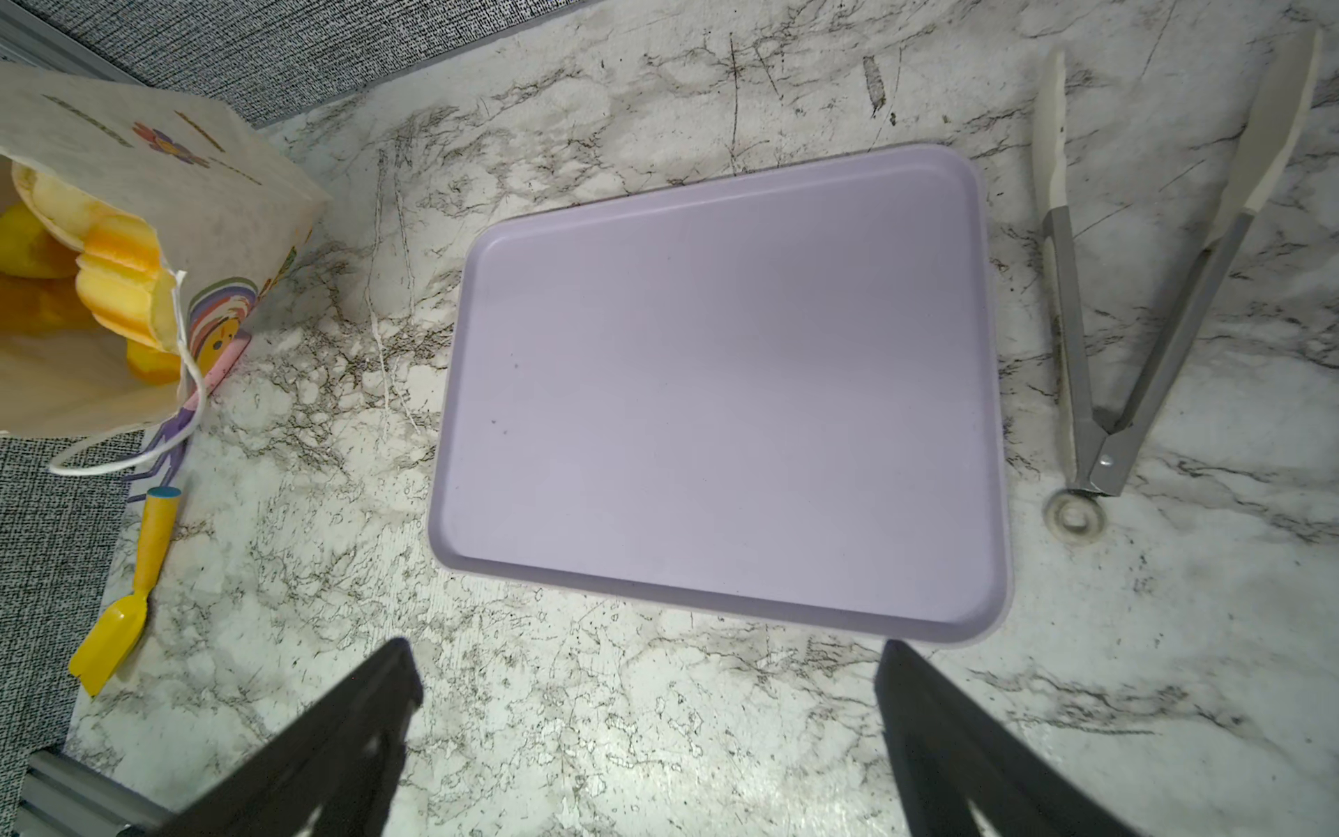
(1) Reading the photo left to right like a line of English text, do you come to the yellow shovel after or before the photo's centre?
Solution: before
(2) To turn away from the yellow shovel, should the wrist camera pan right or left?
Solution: right
